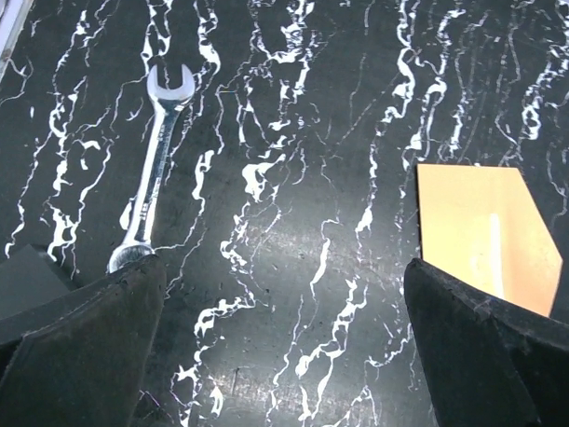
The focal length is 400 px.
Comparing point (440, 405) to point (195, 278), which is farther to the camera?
point (195, 278)

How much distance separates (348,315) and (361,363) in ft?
0.164

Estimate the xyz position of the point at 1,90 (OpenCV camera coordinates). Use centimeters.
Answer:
(-26.9, -11.6, 38.2)

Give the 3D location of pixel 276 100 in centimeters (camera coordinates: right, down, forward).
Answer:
(-0.9, -12.0, 42.9)

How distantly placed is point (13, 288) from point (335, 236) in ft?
0.976

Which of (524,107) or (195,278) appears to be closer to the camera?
(195,278)

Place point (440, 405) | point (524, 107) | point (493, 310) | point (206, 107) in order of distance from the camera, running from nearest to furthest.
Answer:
1. point (493, 310)
2. point (440, 405)
3. point (206, 107)
4. point (524, 107)

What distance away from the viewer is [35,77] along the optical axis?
0.389m

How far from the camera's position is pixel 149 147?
1.306 feet

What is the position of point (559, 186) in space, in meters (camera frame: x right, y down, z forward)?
(0.334, -0.032, 0.480)

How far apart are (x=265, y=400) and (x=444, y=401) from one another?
1.024 ft

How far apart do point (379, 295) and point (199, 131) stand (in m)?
0.251

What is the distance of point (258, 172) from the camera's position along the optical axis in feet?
1.365

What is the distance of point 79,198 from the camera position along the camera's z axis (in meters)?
0.382

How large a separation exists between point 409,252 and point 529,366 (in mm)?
373

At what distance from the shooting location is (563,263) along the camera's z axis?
1.533 ft

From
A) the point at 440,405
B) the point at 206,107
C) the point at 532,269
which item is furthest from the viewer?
the point at 532,269

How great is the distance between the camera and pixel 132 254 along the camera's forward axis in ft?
1.248

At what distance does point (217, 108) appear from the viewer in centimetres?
41.7

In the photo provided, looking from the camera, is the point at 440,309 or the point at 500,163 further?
the point at 500,163

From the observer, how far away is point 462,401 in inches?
3.93

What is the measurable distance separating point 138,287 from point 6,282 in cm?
29.0

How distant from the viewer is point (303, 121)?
0.432 metres
